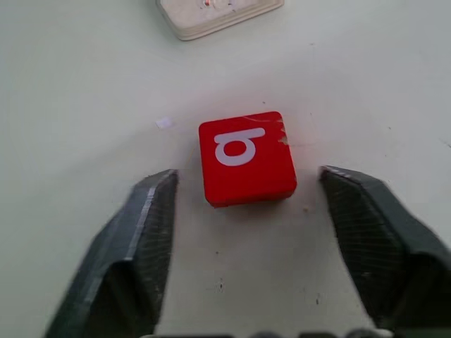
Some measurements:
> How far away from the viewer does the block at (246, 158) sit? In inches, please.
3.9
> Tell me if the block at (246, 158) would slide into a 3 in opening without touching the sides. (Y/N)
Y
